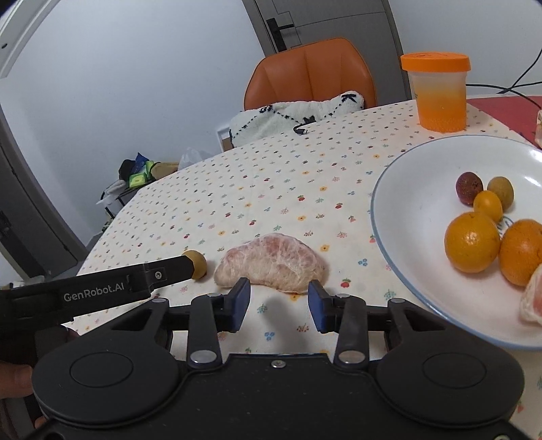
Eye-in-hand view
- Depth-wise, how much farther is the spot at (461, 83) than the white plate at (407, 190), in mm?
- 43 millimeters
- The peeled pomelo segment at (273, 266) and the white plate at (407, 190): distance, in mm?
- 118 millimeters
- Depth reading at the spot at (212, 228), in mm?
- 275 millimeters
- The spot at (225, 140) — depth, in mm?
- 1574 millimeters
- Give me the depth of the spot at (77, 103). In mm, please.
- 1363 millimeters
